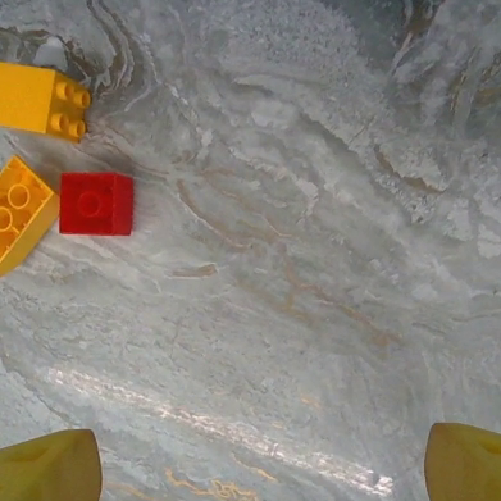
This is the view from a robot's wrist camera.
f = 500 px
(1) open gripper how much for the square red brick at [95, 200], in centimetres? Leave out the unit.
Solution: 4
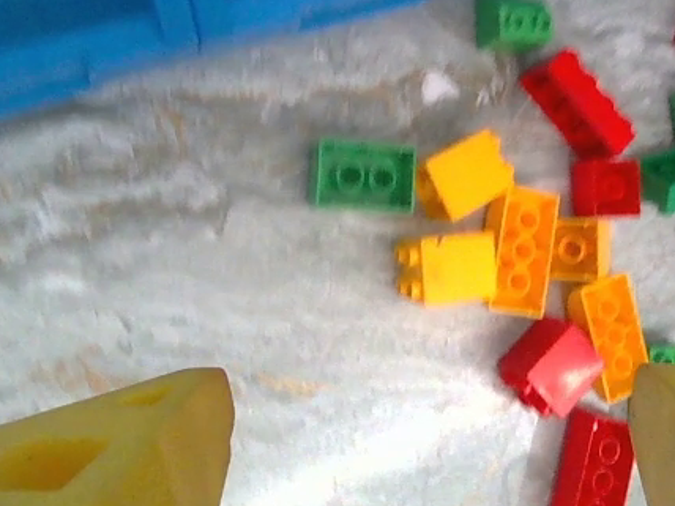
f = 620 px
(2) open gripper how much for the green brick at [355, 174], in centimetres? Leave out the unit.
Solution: 3
